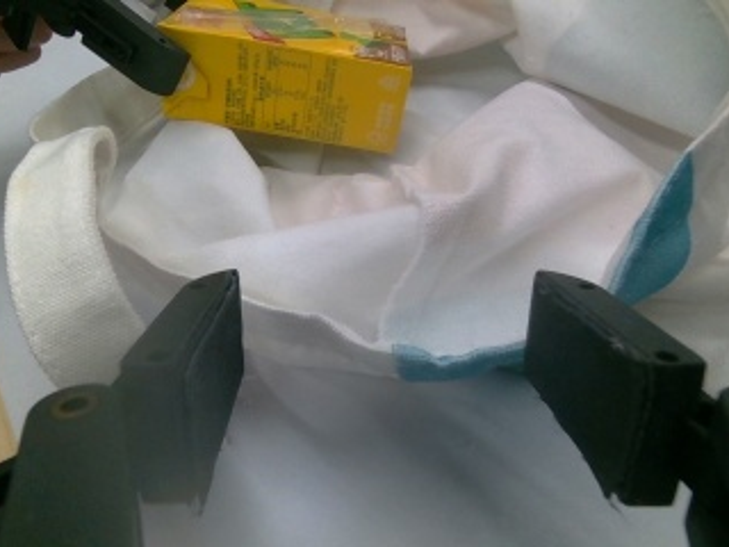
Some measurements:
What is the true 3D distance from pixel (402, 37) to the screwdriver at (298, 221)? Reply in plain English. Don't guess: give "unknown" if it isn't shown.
unknown

Does the photo show a carton?
yes

i need the depth for pixel (342, 441)
Reply in plain English.
It's roughly 15.9 cm from the lens.

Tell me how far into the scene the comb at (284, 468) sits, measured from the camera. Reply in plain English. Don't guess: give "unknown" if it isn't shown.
unknown

What is the depth value of pixel (705, 210)? Reply in plain English.
13.6 cm or so.

